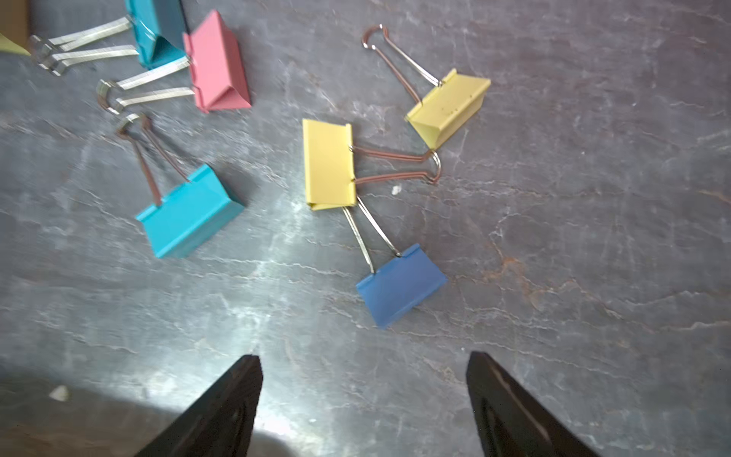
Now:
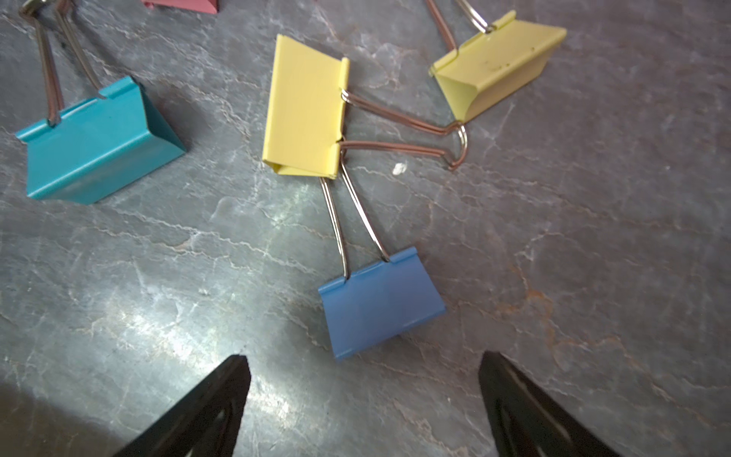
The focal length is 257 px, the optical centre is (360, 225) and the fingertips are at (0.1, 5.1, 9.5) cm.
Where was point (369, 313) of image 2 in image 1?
[395, 294]
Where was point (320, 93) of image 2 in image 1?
[336, 150]
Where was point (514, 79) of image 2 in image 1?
[464, 115]
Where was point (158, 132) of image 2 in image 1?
[232, 198]
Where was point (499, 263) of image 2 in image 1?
[479, 243]
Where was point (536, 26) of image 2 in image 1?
[471, 78]
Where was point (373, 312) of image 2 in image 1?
[398, 292]
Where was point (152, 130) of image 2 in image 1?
[230, 197]
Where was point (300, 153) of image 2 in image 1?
[329, 193]
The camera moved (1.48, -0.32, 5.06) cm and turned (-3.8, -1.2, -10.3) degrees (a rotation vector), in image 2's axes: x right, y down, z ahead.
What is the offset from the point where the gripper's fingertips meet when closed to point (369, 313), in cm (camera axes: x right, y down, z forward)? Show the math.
Match in image 1: (395, 294)
Lens distortion: small
Without the rotation = (395, 294) rotated by (3.8, 1.2, 10.3) degrees = (389, 282)
Shift in y = 282 - 313 = -31 px
Pixels from centre = 282 - 225 = 57 px
Depth = (focal length × move down - pixels from centre × move ahead) / shift = (257 × (-0.32) - 57 × 5.06) / (-31) = (-82.24 - 288.42) / (-31) = -370.66 / (-31) = 12.0 cm
Right of the camera ≈ 0.4 cm
Down from the camera ≈ 3.8 cm
From the fingertips = (right, down, depth) - fingertips = (0.4, 3.8, 12.0) - (0.1, 5.1, 9.5) = (0.3, -1.3, 2.5) cm
Is that point where the fingertips would close? no
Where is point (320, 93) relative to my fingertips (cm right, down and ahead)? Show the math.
Match in image 1: (336, 150)
Lens distortion: small
Without the rotation = (336, 150) rotated by (3.8, 1.2, 10.3) degrees = (357, 129)
Shift in x = 357 - 320 = 37 px
Pixels from centre = 357 - 360 = -3 px
Depth = (focal length × move right - pixels from centre × move ahead) / shift = (257 × 1.48 - (-3) × 5.06) / 37 = (380.36 - (-15.18)) / 37 = 395.54 / 37 = 10.7 cm
Right of the camera ≈ -1.7 cm
Down from the camera ≈ -5.2 cm
From the fingertips = (right, down, depth) - fingertips = (-1.7, -5.2, 10.7) - (0.1, 5.1, 9.5) = (-1.8, -10.3, 1.2) cm
Is that point where the fingertips would close? no
